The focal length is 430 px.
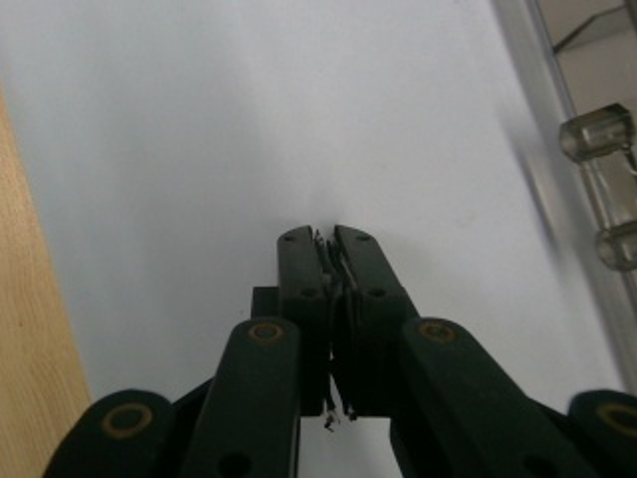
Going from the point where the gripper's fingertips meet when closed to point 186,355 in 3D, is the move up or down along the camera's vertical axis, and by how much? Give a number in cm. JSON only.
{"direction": "down", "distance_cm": 2.5}

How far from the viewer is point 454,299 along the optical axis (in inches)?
4.49

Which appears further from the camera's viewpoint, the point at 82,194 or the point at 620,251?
the point at 82,194

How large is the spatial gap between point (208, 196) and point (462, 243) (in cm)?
6.8

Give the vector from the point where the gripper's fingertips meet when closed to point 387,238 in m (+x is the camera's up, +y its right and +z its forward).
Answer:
(0.007, 0.017, 0.001)

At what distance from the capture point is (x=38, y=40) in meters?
0.116

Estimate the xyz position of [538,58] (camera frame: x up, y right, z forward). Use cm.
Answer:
(4.6, 5.5, 11.3)

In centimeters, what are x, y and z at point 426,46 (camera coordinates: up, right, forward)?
(5.0, 2.8, 11.4)

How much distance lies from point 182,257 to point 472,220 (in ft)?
0.253

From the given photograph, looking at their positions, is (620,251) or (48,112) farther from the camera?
(48,112)

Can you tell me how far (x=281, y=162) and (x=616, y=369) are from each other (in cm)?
9.9

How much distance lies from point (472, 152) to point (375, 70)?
33 millimetres

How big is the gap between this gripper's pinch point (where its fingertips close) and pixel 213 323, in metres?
0.033

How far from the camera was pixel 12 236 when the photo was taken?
0.444 ft

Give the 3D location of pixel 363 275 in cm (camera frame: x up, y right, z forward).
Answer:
(-0.7, 0.8, 8.0)

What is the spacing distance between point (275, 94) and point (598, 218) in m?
0.082

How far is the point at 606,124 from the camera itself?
0.094 meters

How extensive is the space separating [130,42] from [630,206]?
12.9cm

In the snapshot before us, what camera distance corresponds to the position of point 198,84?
0.115 metres

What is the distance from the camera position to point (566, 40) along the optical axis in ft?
0.364

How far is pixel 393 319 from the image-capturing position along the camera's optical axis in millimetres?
74

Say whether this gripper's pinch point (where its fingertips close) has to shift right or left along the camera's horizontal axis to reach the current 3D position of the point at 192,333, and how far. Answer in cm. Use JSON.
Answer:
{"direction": "left", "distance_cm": 3.5}

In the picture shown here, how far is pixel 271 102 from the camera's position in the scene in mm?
115

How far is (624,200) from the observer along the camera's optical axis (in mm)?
97
